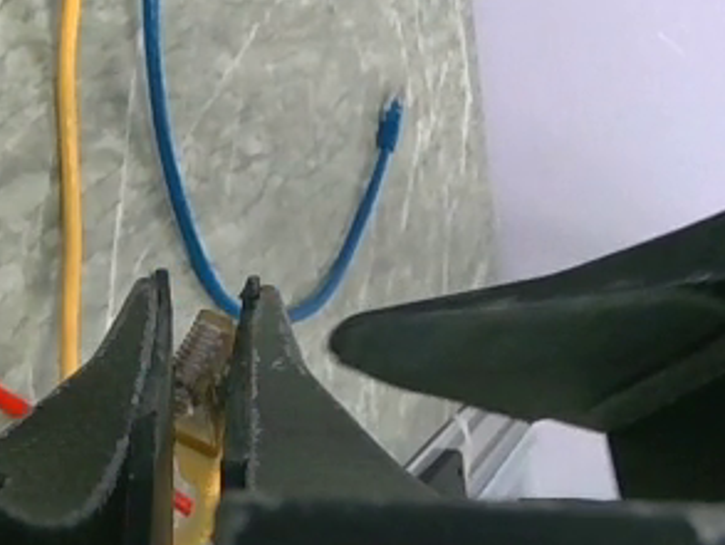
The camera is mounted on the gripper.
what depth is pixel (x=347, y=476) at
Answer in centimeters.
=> 8.0 centimeters
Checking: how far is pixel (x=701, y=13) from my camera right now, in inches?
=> 28.1 inches
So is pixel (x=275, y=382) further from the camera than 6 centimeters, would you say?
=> Yes
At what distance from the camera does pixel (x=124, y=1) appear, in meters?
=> 0.362 meters
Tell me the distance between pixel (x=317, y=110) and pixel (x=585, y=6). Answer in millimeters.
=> 325 millimeters
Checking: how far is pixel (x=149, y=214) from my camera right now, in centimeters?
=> 37.5 centimeters
